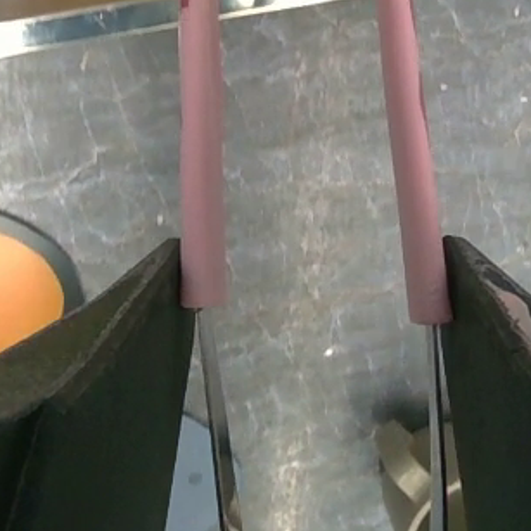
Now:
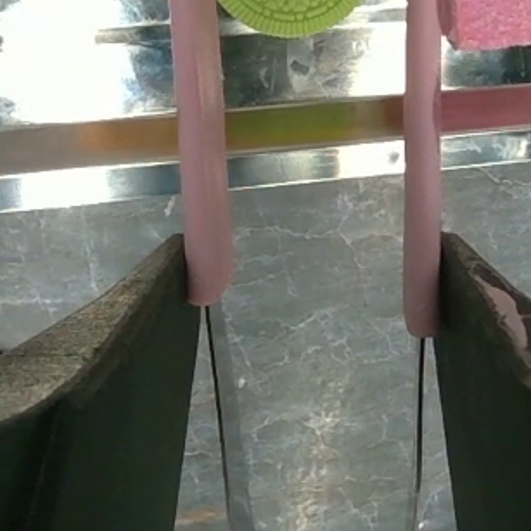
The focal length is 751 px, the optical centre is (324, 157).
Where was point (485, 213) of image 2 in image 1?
[331, 52]
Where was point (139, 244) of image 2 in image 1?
[62, 99]
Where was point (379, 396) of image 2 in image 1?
[275, 225]
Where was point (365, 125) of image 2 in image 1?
out of view
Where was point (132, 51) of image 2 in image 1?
out of view
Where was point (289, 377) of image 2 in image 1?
hidden
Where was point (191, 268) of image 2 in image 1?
on the gripper
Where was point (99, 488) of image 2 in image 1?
on the gripper
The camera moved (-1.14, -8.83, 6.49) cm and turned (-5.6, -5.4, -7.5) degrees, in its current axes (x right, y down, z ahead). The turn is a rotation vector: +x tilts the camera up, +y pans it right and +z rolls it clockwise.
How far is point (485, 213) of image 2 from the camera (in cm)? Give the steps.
Same point in image 1: (331, 52)
Lens distortion: small
Without the rotation = (331, 52) rotated by (5.6, 5.4, 7.5) degrees = (422, -18)
Parallax in y = -18 - 213 = -231 px
Pixels from centre = -18 - 157 = -175 px
Depth = (focal length · move down - pixels from centre · move ahead) / parallax = (751 · (-8.83) - (-175) · 6.49) / (-231) = (-6631.33 - (-1135.75)) / (-231) = -5495.58 / (-231) = 23.8 cm
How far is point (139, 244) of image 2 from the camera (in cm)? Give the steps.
Same point in image 1: (62, 99)
Lens distortion: small
Without the rotation = (62, 99) rotated by (5.6, 5.4, 7.5) degrees = (150, -2)
Parallax in y = -2 - 244 = -246 px
Pixels from centre = -2 - 157 = -159 px
Depth = (focal length · move down - pixels from centre · move ahead) / parallax = (751 · (-8.83) - (-159) · 6.49) / (-246) = (-6631.33 - (-1031.91)) / (-246) = -5599.42 / (-246) = 22.8 cm
